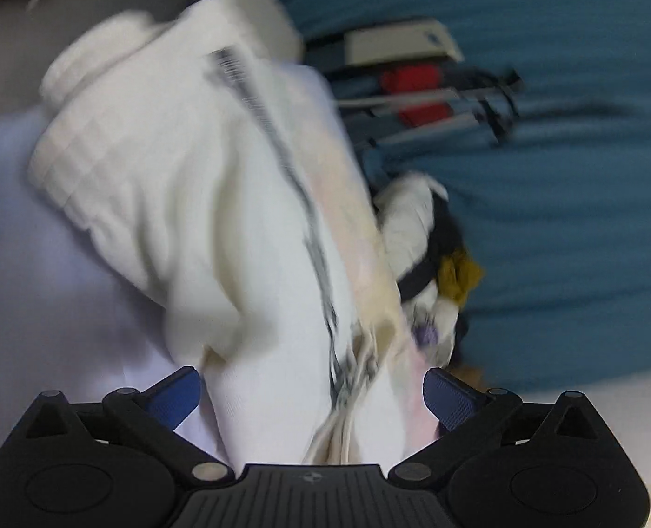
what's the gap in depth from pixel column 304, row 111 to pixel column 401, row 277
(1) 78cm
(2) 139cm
(1) 78cm
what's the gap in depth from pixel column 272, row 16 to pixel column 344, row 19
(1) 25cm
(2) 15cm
(1) 25cm
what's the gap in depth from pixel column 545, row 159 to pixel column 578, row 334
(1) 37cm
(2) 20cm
(1) 37cm
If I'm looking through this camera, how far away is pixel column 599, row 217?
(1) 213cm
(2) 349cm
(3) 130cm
(3) 130cm
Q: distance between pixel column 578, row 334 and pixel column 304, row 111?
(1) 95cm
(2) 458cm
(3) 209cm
(3) 209cm
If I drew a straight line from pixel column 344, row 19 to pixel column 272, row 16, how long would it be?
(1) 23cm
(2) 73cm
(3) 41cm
(3) 41cm
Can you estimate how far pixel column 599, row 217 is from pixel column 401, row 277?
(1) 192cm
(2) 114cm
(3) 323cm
(2) 114cm
